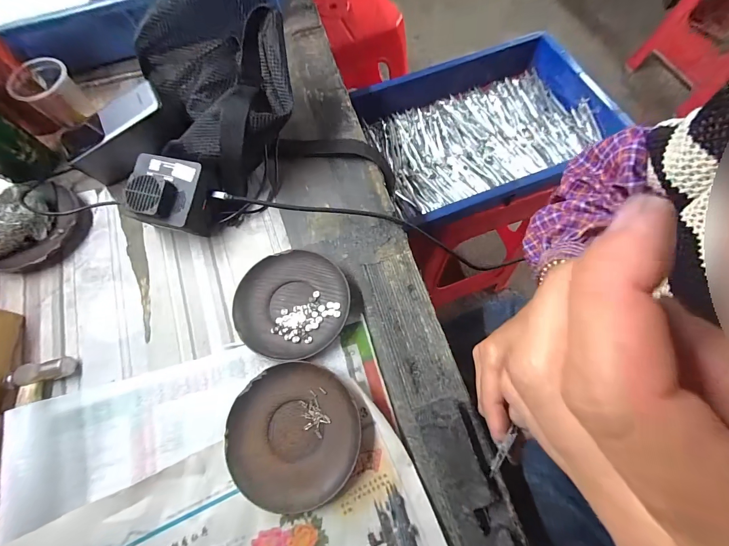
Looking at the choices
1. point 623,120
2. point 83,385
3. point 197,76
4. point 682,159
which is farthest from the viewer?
point 623,120

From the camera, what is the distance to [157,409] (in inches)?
12.19

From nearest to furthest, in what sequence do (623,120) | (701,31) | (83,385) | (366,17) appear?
1. (83,385)
2. (623,120)
3. (366,17)
4. (701,31)

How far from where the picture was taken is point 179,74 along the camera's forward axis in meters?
0.407

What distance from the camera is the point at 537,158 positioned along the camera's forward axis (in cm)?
54.4

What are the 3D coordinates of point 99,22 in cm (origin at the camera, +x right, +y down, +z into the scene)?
(-35.3, -33.5, 42.6)

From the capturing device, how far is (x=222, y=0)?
1.180ft

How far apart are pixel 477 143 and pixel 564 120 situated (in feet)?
0.543

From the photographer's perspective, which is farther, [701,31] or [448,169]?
[701,31]

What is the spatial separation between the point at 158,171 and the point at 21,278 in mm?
202

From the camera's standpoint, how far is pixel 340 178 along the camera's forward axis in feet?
1.298

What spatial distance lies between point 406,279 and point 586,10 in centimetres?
180.5

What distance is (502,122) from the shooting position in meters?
0.580

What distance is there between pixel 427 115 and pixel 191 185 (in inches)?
17.17

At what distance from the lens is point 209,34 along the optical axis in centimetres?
38.5

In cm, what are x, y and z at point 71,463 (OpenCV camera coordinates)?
(-26.9, 17.4, 29.3)

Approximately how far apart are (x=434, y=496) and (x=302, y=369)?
0.518 feet

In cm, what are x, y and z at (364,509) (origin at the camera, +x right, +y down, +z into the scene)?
(0.0, 20.0, 27.1)

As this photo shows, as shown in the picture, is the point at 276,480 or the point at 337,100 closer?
the point at 276,480

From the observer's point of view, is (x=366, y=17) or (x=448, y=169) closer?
(x=448, y=169)

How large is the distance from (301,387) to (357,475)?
0.294 feet

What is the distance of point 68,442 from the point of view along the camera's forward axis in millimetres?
301

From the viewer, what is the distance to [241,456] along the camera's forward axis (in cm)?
28.2
